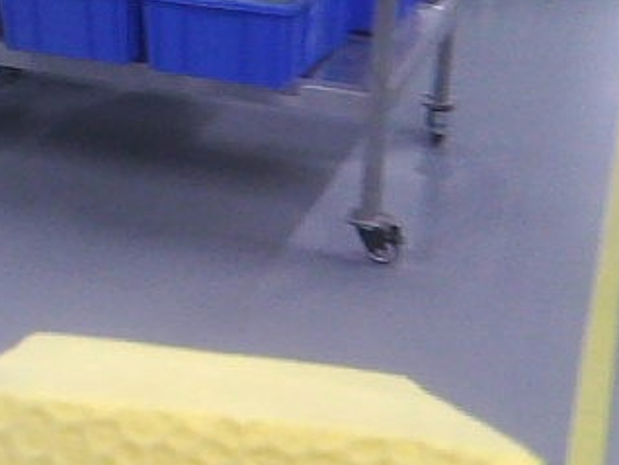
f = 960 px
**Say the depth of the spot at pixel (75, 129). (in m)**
About 2.85 metres.

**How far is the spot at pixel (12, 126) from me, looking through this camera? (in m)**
About 2.87 metres.

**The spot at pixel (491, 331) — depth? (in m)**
About 1.97 metres.

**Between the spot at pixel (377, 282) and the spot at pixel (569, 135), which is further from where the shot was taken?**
The spot at pixel (569, 135).

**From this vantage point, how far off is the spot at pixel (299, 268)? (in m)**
About 2.16 metres.

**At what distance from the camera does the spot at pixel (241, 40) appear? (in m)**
About 2.07 metres.

